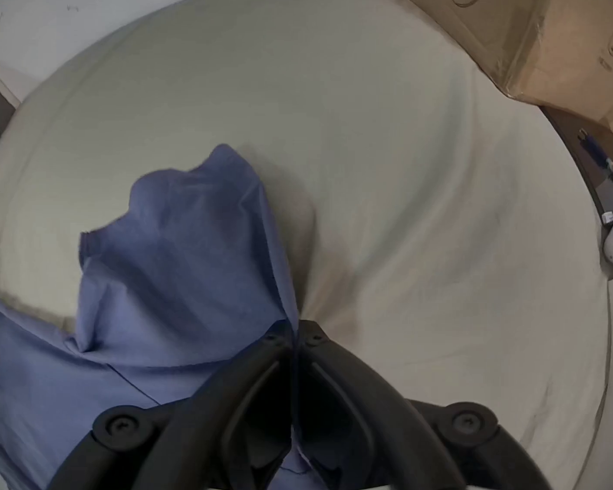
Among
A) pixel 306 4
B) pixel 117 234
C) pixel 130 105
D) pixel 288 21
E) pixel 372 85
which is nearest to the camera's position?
pixel 117 234

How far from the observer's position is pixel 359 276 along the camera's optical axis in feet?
0.447

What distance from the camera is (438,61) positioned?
200 millimetres

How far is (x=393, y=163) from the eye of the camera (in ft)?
0.519

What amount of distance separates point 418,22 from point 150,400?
1.700 feet

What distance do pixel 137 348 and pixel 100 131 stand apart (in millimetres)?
256

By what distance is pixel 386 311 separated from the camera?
0.422 feet

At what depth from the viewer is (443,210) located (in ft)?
0.473

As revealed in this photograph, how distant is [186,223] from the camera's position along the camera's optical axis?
5.59 inches

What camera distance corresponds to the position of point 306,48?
21.5 centimetres

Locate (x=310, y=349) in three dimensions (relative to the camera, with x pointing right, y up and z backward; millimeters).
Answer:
(2, -38, -84)

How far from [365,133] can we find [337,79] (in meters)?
0.074

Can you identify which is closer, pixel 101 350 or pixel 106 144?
pixel 101 350

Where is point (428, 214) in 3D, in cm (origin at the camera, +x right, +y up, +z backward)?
(7.7, 1.8, -14.4)

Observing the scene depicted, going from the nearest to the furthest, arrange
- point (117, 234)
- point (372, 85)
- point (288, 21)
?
point (117, 234) → point (372, 85) → point (288, 21)

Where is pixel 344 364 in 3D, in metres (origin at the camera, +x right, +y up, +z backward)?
(0.013, -0.040, -0.076)

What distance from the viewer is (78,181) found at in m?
0.182

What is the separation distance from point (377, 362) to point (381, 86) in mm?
216

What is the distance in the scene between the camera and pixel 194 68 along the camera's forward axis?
22.1 cm

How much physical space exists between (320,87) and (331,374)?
21.4 cm

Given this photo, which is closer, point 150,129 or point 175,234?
point 175,234

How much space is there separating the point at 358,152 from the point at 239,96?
125 mm

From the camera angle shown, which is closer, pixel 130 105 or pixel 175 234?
pixel 175 234
